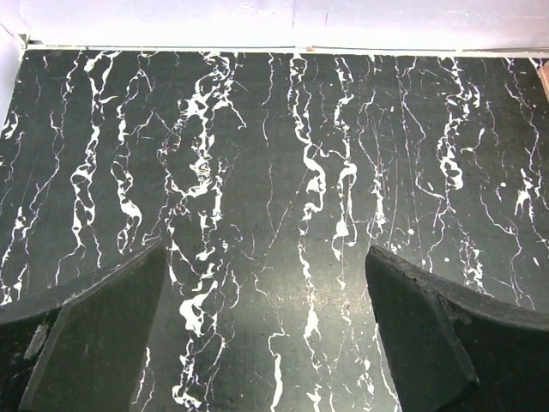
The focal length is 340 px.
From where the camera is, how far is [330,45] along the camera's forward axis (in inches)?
18.46

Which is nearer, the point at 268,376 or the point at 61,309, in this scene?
the point at 61,309

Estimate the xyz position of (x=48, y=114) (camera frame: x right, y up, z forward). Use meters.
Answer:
(-0.284, 0.121, 0.429)

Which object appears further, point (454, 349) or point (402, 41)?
point (402, 41)

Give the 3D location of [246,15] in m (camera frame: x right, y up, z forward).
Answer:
(-0.029, 0.256, 0.444)

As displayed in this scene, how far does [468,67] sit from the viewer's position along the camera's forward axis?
46.1 centimetres

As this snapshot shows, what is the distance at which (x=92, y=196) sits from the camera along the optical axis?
394mm

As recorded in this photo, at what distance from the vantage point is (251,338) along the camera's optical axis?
0.346m

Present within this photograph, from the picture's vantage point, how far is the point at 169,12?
43.9cm

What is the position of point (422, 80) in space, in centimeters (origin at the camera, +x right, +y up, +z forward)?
(21.0, 17.4, 45.3)

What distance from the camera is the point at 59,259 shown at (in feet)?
1.211

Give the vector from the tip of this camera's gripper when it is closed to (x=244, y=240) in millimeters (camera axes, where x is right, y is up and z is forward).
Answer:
(-24, -18, 230)

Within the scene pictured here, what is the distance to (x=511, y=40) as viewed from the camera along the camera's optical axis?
1.541 ft

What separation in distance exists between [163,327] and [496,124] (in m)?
0.476

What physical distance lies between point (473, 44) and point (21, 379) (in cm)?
59.3

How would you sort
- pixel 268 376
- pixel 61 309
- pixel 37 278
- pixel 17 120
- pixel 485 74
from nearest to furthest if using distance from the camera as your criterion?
1. pixel 61 309
2. pixel 268 376
3. pixel 37 278
4. pixel 17 120
5. pixel 485 74

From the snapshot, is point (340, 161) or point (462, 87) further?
point (462, 87)

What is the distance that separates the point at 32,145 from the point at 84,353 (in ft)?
1.406

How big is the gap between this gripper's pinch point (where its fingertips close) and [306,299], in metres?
0.228

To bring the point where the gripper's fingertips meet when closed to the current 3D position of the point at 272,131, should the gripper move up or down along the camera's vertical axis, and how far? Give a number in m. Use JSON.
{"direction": "up", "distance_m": 0.115}

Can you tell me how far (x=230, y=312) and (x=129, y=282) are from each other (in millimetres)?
258

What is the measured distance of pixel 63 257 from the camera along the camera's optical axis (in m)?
0.370

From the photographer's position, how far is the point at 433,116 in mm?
435

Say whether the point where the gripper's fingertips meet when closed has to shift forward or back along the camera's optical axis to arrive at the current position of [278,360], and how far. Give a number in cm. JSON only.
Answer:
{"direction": "forward", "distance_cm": 19.0}

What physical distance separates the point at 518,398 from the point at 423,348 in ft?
0.104

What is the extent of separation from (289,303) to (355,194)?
0.148m

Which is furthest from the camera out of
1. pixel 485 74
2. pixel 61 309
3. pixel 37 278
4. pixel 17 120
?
pixel 485 74
